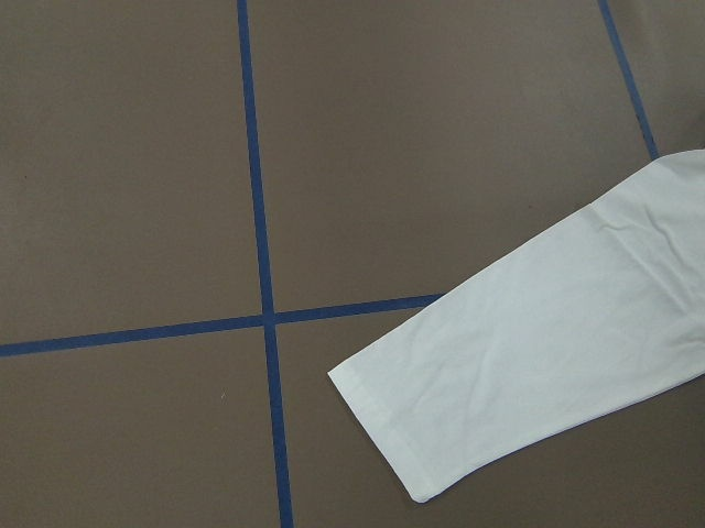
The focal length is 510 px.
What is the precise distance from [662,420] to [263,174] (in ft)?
1.369

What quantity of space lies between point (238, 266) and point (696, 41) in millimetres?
554

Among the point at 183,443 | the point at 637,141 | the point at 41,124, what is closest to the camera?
the point at 183,443

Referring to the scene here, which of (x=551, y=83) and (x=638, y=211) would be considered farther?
(x=551, y=83)

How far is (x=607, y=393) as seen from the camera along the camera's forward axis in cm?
44.4

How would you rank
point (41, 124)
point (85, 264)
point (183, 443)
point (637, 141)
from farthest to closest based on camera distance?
point (637, 141) > point (41, 124) > point (85, 264) > point (183, 443)

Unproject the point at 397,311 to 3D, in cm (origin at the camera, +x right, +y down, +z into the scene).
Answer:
(3.9, 4.0, 45.5)

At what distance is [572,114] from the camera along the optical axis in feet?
1.721

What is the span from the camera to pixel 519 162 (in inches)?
19.89

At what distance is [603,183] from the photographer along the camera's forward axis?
0.504 metres

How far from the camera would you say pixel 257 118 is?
50.1cm

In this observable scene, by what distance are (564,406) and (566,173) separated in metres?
0.224

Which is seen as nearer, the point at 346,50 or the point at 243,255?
the point at 243,255

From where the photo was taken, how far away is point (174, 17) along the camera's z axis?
52.9 cm

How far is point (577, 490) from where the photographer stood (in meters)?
0.421

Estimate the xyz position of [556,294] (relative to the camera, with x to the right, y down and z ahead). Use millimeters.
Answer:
(186, 25, 468)

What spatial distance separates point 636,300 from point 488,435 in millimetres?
187

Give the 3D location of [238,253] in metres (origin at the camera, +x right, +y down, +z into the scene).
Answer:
(-0.103, -0.012, 0.461)

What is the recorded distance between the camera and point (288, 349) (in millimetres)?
439

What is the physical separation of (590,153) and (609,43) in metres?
0.141

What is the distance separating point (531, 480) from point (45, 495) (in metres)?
0.386

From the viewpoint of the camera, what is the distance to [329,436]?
0.421m

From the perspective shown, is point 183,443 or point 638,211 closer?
point 183,443
